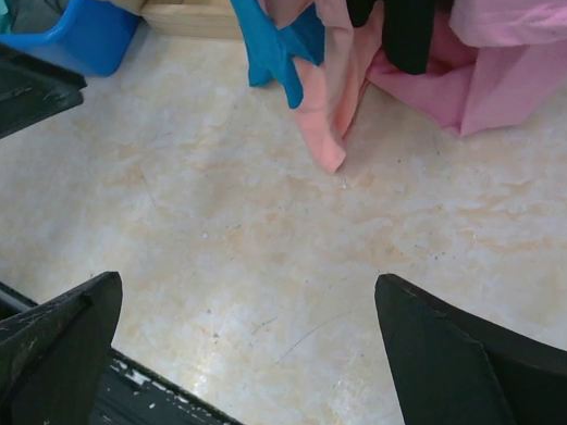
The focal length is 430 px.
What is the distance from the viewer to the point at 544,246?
38.2 cm

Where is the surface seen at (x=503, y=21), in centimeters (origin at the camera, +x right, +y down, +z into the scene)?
(11.7, -10.2, 23.4)

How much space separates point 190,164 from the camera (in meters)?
0.552

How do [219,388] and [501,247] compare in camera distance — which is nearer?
[501,247]

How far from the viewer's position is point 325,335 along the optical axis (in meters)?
0.419

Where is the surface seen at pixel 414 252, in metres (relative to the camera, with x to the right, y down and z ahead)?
(0.126, 0.039, 0.418)

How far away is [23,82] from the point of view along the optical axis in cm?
29.9

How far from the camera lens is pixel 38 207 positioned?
63.1 centimetres

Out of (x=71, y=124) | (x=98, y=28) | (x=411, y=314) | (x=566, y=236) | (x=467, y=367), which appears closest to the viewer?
(x=467, y=367)

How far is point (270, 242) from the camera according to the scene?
0.474m

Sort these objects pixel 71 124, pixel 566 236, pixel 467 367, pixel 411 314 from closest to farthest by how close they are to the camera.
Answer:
1. pixel 467 367
2. pixel 411 314
3. pixel 566 236
4. pixel 71 124

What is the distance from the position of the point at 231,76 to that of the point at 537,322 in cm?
45.2

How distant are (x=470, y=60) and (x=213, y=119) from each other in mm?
310

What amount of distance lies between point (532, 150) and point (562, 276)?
4.77 inches

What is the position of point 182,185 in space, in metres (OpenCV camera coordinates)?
(-0.131, -0.035, 0.546)

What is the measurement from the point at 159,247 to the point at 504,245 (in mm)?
378

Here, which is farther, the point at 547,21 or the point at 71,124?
the point at 71,124

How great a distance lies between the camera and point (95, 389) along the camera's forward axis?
12.3 centimetres

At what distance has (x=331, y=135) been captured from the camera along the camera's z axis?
0.438 metres

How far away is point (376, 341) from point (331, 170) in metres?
0.178

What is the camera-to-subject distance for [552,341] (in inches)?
14.01

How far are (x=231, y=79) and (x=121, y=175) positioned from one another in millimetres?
203
